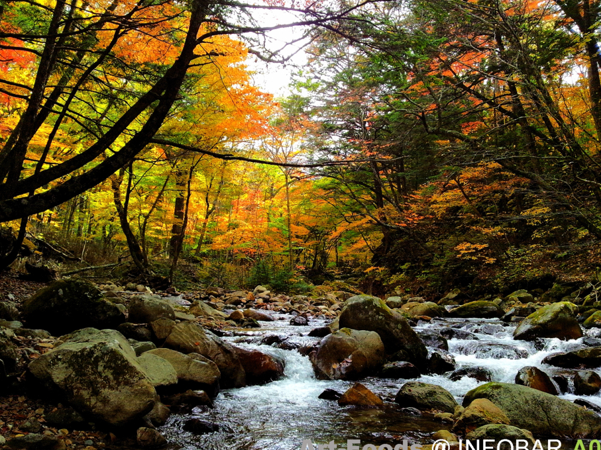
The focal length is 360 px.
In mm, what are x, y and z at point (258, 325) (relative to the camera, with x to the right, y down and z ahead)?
(-1034, 2484, 9040)

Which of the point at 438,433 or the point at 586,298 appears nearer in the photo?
the point at 438,433

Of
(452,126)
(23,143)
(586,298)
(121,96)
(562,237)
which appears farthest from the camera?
(452,126)

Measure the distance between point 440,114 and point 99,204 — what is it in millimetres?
13158

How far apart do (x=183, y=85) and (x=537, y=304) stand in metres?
10.8

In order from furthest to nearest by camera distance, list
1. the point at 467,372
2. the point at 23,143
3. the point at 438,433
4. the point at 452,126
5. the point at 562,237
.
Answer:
the point at 452,126, the point at 562,237, the point at 467,372, the point at 23,143, the point at 438,433

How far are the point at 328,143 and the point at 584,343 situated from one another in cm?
1163

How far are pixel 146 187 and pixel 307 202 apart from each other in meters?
7.10

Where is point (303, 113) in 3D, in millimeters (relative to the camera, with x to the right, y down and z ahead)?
(141, -4760, 15481)

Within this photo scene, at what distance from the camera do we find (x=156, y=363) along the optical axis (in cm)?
448

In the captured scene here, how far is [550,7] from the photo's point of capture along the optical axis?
7672 mm

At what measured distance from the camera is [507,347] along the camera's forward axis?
701 cm

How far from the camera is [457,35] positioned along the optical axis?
833 cm

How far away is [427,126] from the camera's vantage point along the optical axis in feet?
31.1

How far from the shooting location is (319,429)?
13.4ft

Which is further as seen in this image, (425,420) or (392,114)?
(392,114)

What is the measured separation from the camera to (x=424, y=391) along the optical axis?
4983 millimetres

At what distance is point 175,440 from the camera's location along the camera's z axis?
3597 mm

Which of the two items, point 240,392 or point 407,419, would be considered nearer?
point 407,419

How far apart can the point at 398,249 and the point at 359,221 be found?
2612mm

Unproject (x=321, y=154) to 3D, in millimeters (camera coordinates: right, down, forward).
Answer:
(915, -3049, 15699)

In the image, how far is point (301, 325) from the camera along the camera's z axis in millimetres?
9332

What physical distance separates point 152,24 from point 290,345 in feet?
18.5
